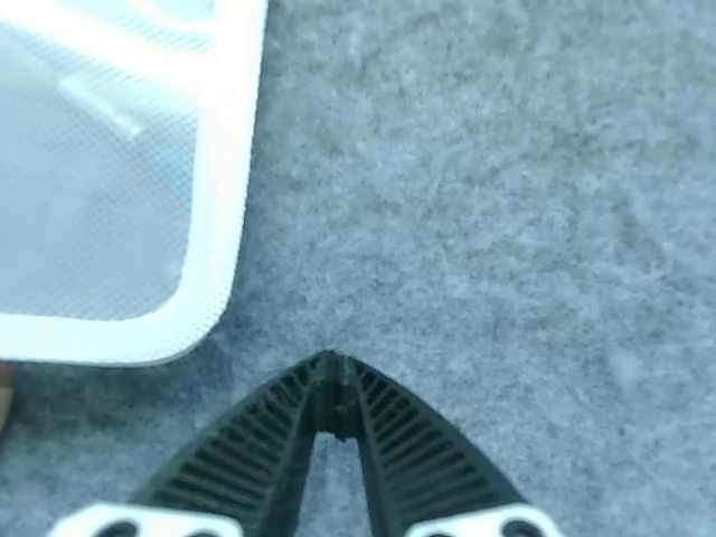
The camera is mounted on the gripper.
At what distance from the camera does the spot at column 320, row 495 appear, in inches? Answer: 5.0 in
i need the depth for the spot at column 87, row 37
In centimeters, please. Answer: 15.1 cm
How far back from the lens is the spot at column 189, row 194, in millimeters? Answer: 142 mm
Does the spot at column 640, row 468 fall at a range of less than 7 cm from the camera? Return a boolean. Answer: False
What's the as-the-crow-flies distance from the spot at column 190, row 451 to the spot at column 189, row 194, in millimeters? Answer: 77 mm
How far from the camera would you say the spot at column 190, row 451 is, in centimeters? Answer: 8.9 cm
